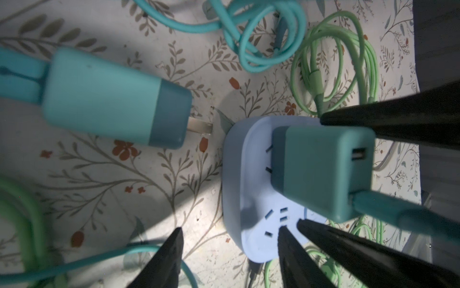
**Question:** After a 3 centimetres push forward along its pointing axis, is the end effector still shy of the pale blue socket located at <248, 199>?
**Answer:** No

**Question:** Does the hand's line of travel pass the pale blue socket located at <248, 199> at a distance of 3 centimetres or less?
**Answer:** Yes

